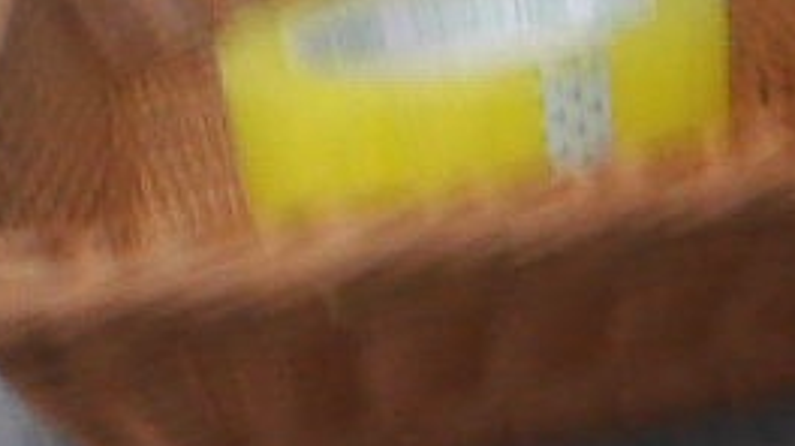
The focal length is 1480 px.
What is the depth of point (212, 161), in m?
0.428
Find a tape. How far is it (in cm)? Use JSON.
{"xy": [474, 76], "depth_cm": 27.9}
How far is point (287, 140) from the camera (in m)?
0.301
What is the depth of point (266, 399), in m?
0.239
